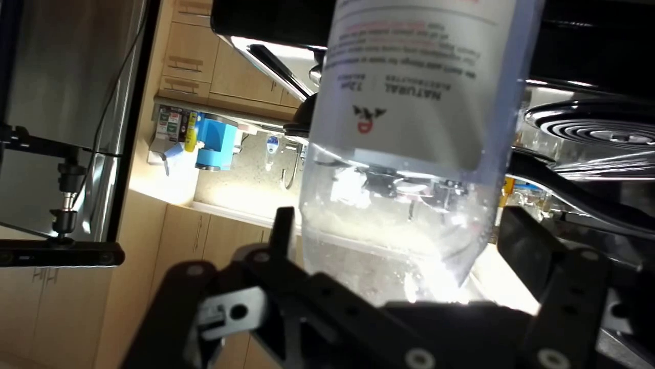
- Which of the point at (574,255) and the point at (106,98) is at the greater distance from the camera?
= point at (106,98)
- In three-dimensional space, how far apart are the point at (467,328) and the point at (106,98)? (Unit: feet) Just the number.
= 8.1
- Judging from the image, how far is the point at (142,171) from the point at (52,69)? (Unit: feet) Just the number.
= 2.6
- how far away is the point at (128,326) from the camera in this shot
(Unit: feet) Just the number.
= 7.6
- what is distance of the point at (467,328) to the camera
(Unit: feet) Just the number.
= 0.3
